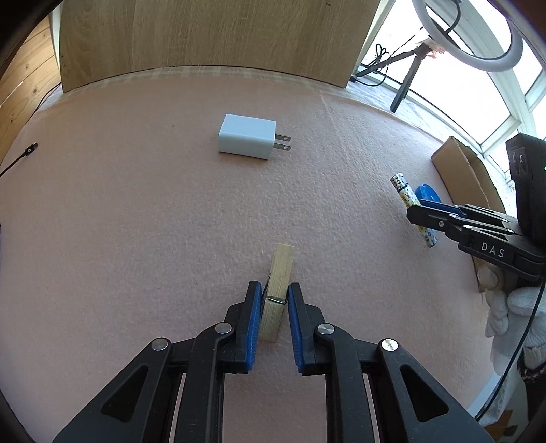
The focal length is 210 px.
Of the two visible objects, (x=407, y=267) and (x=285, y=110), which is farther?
(x=285, y=110)

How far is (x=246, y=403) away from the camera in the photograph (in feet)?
0.328

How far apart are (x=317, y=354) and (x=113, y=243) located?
0.147 metres

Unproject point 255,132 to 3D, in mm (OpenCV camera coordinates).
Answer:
(-15, -84, 161)

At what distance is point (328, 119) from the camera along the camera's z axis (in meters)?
0.236

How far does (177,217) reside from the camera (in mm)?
140

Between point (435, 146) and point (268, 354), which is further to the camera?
point (435, 146)

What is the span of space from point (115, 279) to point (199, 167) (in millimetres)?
110

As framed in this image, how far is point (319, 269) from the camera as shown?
150 mm

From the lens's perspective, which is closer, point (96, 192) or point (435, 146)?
point (96, 192)

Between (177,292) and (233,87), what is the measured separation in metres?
0.253

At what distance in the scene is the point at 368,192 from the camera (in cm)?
19.6

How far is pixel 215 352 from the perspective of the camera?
0.064 meters

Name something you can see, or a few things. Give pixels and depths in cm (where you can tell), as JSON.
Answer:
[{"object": "blue round disc", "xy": [428, 193], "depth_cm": 21.2}, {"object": "cardboard box", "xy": [464, 177]}, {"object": "lighter", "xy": [408, 196], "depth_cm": 17.7}, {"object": "white plug charger", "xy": [247, 137], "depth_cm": 15.8}, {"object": "wooden clothespin", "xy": [278, 290], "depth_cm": 11.7}, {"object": "wooden board", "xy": [212, 37]}]

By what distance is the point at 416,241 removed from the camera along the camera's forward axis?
0.189 meters

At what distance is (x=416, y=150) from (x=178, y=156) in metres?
0.354

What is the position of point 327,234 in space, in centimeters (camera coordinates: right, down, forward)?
(4.2, 0.2, 16.3)

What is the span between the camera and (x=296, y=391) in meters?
0.110
